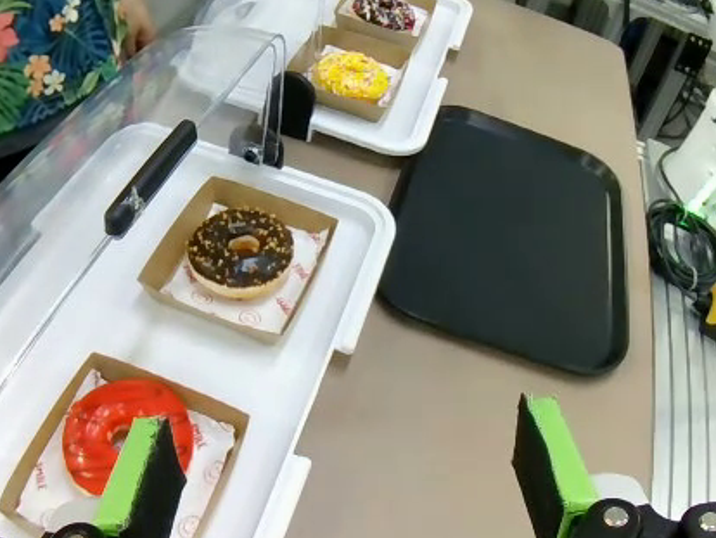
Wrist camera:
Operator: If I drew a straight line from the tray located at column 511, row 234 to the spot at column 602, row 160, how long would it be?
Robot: 0.234 metres
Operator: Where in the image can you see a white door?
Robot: no white door in this image
